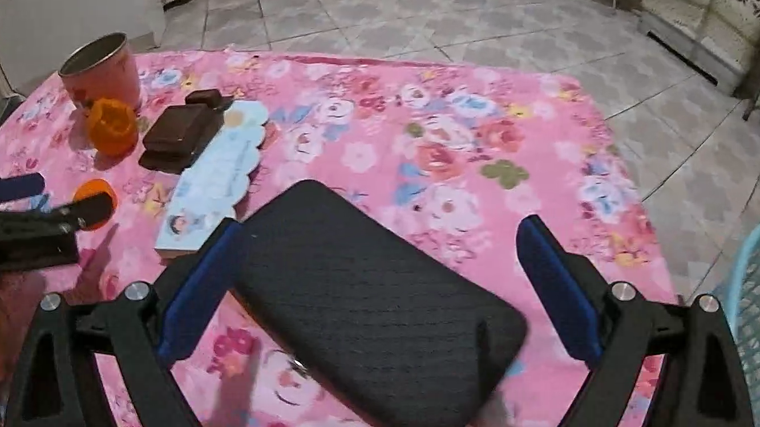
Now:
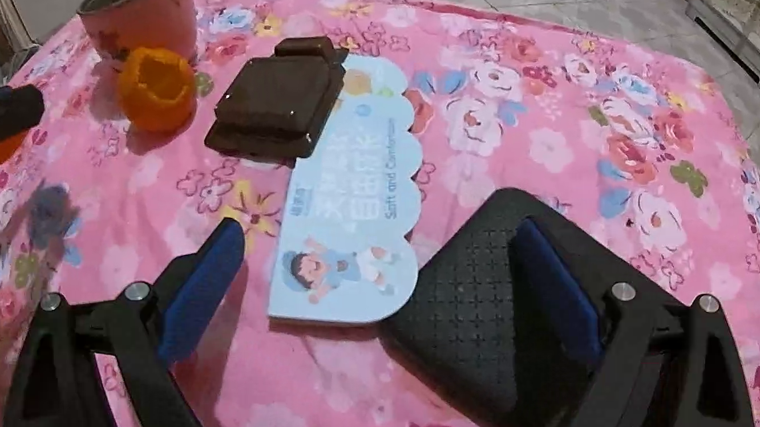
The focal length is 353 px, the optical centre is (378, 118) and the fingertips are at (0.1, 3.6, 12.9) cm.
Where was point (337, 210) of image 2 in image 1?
[201, 193]
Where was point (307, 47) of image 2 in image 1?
[201, 97]
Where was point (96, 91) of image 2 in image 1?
[72, 130]
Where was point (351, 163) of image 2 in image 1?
[215, 168]
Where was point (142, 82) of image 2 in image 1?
[103, 120]
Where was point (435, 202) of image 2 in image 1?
[264, 191]
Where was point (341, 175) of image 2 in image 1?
[208, 175]
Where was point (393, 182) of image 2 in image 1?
[236, 177]
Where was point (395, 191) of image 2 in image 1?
[235, 182]
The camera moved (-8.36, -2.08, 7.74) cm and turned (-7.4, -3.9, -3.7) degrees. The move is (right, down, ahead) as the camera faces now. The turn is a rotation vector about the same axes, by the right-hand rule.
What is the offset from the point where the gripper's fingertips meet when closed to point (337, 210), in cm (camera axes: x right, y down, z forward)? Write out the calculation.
Match in image 1: (201, 193)
Lens distortion: too large to triangulate
Depth by eye: about 13.0 cm
Right of the camera = (x - centre x) * depth / focal length = (337 - 378) * 13.0 / 353 = -1.5 cm
Down from the camera = (y - centre y) * depth / focal length = (210 - 118) * 13.0 / 353 = 3.4 cm
Offset = (right, down, depth) - fingertips = (-1.5, 3.4, 13.0) - (0.1, 3.6, 12.9) = (-1.6, -0.2, 0.1) cm
Between the fingers? yes
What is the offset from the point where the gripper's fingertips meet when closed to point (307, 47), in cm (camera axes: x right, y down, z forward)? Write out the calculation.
Match in image 1: (201, 97)
Lens distortion: too large to triangulate
Depth by eye: about 18.9 cm
Right of the camera = (x - centre x) * depth / focal length = (307 - 378) * 18.9 / 353 = -3.8 cm
Down from the camera = (y - centre y) * depth / focal length = (47 - 118) * 18.9 / 353 = -3.8 cm
Offset = (right, down, depth) - fingertips = (-3.8, -3.8, 18.9) - (0.1, 3.6, 12.9) = (-3.9, -7.4, 6.0) cm
Between the fingers? no
